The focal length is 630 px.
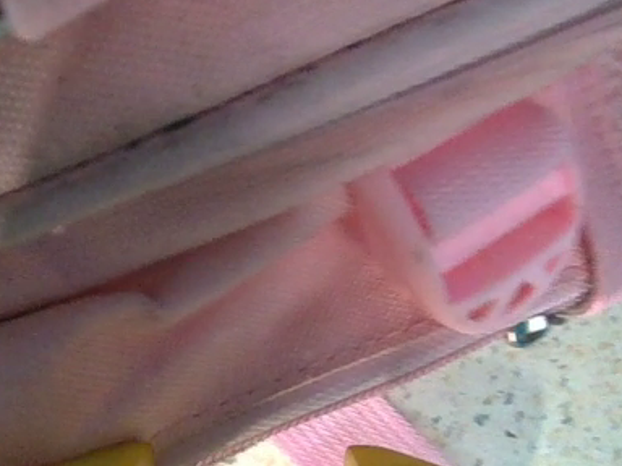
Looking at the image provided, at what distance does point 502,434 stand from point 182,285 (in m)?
0.12

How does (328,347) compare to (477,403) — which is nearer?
(328,347)

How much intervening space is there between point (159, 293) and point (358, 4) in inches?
1.59

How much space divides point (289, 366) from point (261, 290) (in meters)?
0.01

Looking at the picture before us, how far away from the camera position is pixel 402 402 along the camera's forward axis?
15.1 cm

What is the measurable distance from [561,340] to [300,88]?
0.443 feet

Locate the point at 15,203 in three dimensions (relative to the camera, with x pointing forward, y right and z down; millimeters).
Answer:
(62, -30, -3)

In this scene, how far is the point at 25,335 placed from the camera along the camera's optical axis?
0.07m

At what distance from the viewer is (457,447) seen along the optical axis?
16.1cm

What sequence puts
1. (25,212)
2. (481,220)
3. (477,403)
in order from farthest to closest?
(477,403)
(481,220)
(25,212)

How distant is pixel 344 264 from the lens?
0.09 meters

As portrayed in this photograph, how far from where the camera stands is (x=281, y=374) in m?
0.09

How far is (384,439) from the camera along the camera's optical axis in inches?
5.88

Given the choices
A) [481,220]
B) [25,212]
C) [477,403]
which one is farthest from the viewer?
[477,403]

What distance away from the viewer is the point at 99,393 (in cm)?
7.8

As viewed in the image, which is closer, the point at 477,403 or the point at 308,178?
the point at 308,178

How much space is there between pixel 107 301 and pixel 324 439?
8.1 centimetres

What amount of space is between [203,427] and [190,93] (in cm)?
4.8

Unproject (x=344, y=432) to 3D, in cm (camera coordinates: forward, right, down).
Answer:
(14.3, 0.7, 4.5)

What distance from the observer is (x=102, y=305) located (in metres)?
0.07

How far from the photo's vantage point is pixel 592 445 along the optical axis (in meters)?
0.19

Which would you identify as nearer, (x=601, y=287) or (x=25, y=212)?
(x=25, y=212)

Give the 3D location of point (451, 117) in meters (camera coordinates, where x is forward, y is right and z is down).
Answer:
(0.078, 0.016, -0.014)
